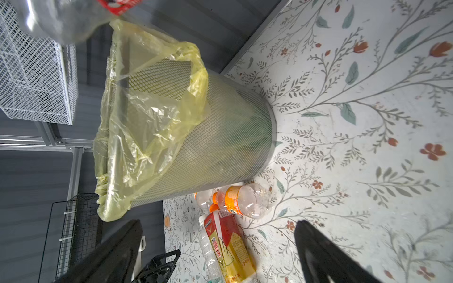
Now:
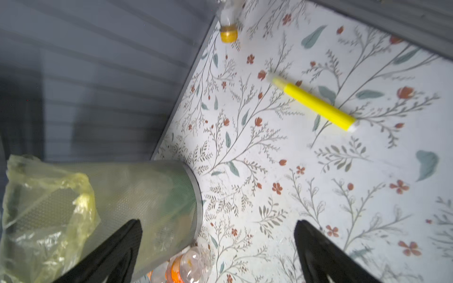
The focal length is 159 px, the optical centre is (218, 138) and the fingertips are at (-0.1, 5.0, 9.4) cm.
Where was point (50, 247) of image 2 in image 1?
[162, 119]
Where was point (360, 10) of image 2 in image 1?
out of view
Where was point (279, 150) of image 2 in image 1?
out of view
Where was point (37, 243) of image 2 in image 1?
[151, 109]
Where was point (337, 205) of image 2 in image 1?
out of view
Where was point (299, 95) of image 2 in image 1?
out of view
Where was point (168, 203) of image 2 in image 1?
[245, 129]
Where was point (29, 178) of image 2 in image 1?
[142, 31]
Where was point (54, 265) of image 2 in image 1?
[164, 141]
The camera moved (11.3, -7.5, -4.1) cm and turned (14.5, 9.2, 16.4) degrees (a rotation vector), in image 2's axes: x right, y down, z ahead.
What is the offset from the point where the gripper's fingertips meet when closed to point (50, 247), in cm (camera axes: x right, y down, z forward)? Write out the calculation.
In image 1: (162, 119)
Lens distortion: small
With the camera's turn undone = (162, 119) rotated by (-14.5, -9.2, -16.4) degrees = (133, 181)
Shift in x = 133 - 50 = 83 px
Pixels from centre = 133 - 218 = -85 px
Depth = (focal length · move right - pixels from centre · move ahead) / shift = (159 · 11.3 - (-85) · (-4.1)) / 83 = (1796.7 - 348.5) / 83 = 1448.2 / 83 = 17.4 cm
Right of the camera ≈ -18.4 cm
Down from the camera ≈ 11.2 cm
Offset = (right, down, depth) - fingertips = (-18.4, 11.2, 17.4) - (-0.1, 5.0, 9.4) = (-18.3, 6.2, 8.0) cm
If I closed now, would that point be between the fingertips? no
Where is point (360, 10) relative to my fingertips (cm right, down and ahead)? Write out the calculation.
In image 1: out of view, so can't triangulate
Depth by eye ≈ 18.4 cm
Right of the camera ≈ 16.4 cm
Down from the camera ≈ -13.9 cm
Offset = (right, down, depth) - fingertips = (16.4, -13.9, 18.4) - (-0.1, 5.0, 9.4) = (16.5, -18.9, 9.0) cm
If I closed now, would that point be between the fingertips? no
